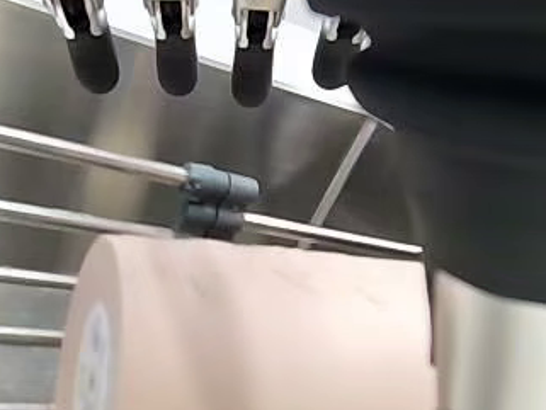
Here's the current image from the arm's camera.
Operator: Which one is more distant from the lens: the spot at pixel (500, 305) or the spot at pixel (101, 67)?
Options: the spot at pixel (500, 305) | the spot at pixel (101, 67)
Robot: the spot at pixel (101, 67)
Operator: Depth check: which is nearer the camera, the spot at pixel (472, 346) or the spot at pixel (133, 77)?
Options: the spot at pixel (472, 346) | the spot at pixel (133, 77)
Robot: the spot at pixel (472, 346)
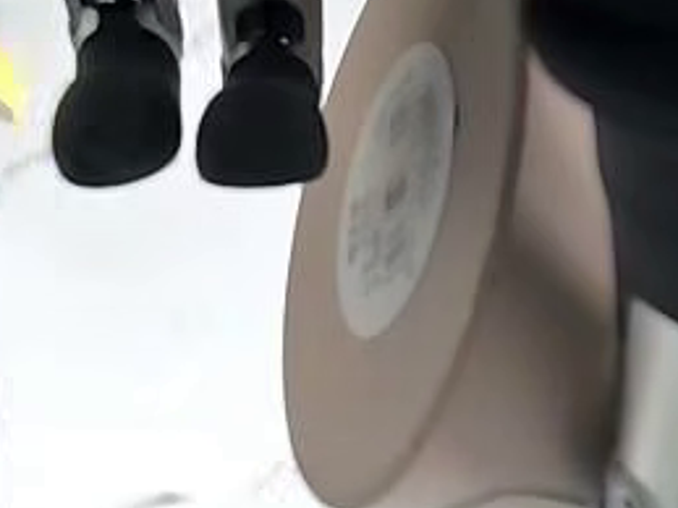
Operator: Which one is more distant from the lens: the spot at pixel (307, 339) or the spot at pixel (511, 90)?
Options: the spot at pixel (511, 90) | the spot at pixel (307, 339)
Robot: the spot at pixel (307, 339)
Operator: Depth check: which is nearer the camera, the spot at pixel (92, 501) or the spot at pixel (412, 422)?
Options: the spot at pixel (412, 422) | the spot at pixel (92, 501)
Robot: the spot at pixel (412, 422)
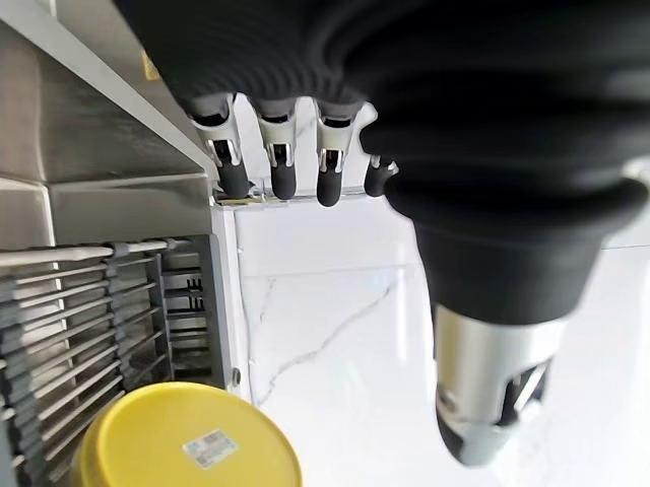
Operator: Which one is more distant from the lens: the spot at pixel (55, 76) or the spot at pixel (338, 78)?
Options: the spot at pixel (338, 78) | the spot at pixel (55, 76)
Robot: the spot at pixel (55, 76)
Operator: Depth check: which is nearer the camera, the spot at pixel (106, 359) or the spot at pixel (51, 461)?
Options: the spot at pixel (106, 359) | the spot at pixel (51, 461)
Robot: the spot at pixel (51, 461)
